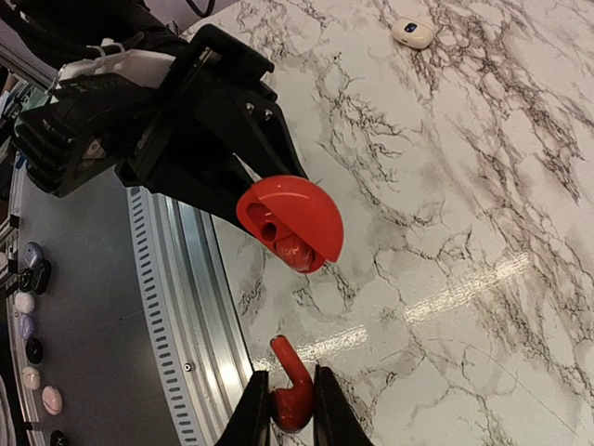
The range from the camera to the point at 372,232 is 12 in.
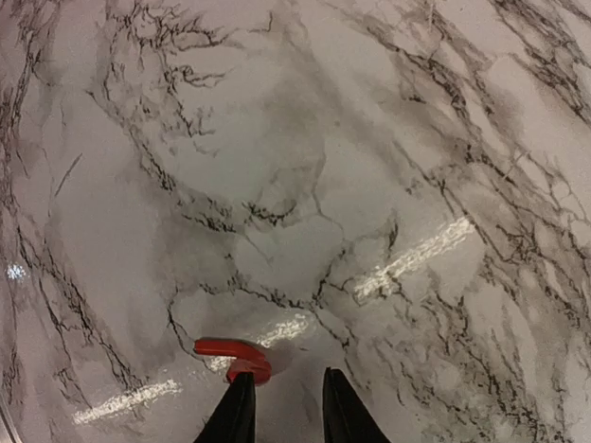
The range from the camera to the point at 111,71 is 6 in.
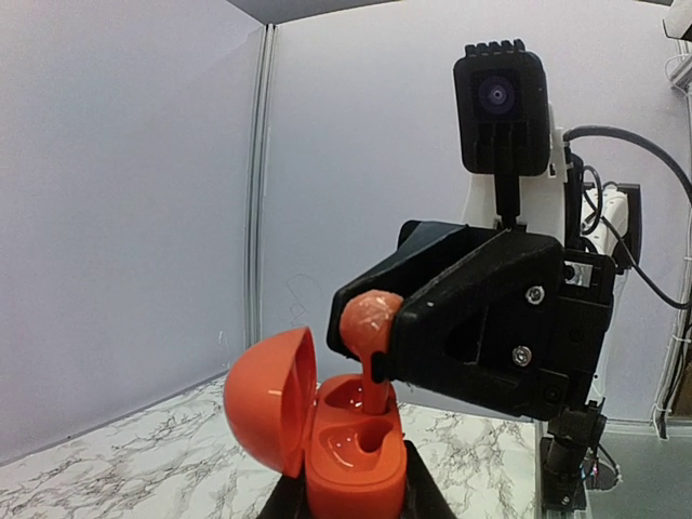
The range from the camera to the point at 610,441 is 20 in.
